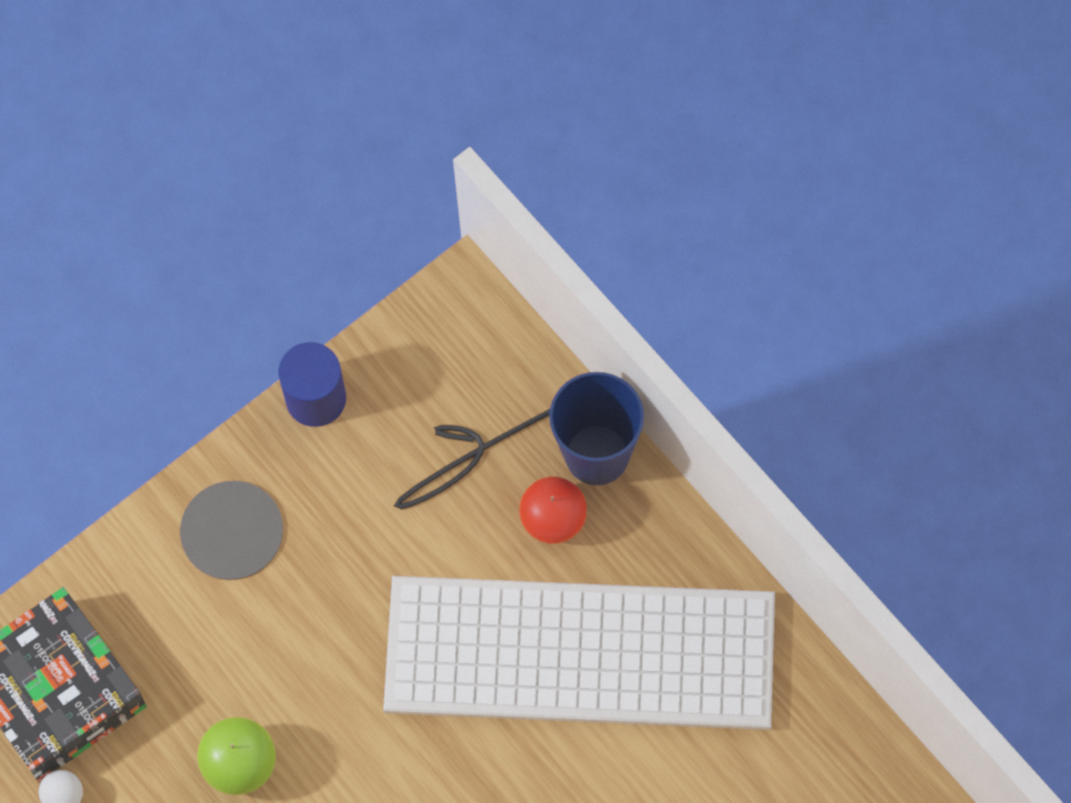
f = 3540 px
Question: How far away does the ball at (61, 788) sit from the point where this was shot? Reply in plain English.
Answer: I'd estimate 3.23 metres.

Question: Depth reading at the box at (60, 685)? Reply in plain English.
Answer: It's about 3.25 metres away.

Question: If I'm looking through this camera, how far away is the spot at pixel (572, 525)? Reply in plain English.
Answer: About 3.30 metres.

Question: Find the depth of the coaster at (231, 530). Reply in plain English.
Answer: Estimated at 3.35 metres.

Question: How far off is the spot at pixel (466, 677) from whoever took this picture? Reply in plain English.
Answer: Somewhere near 3.28 metres.

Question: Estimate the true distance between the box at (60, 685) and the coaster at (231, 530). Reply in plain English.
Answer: Best guess: 0.23 metres.

